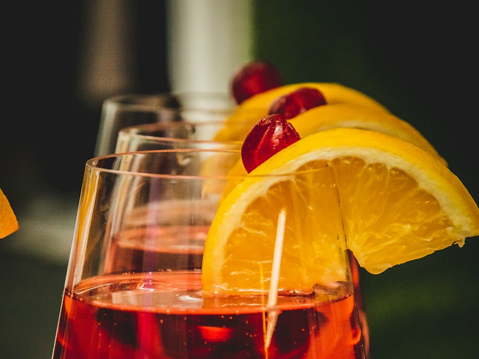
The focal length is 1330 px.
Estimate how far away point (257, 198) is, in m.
0.341
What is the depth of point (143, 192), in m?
0.350
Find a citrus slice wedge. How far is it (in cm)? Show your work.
Location: (368, 209)
Opposite edges: (206, 240), (463, 187)
Size in the image = √((463 - 206)² + (240 - 187)²) = 262 px
True size ≈ 7.1 cm
Distance from the camera = focal length × true size / size in the image = 1330 × 7.1 / 262 = 36.0 cm
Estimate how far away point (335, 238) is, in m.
0.361
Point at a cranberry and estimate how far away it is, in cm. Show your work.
Location: (267, 140)
Opposite edges: (242, 160), (289, 122)
Size in the image = √((289 - 242)² + (160 - 122)²) = 60 px
True size ≈ 1.6 cm
Distance from the camera = focal length × true size / size in the image = 1330 × 1.6 / 60 = 35.5 cm
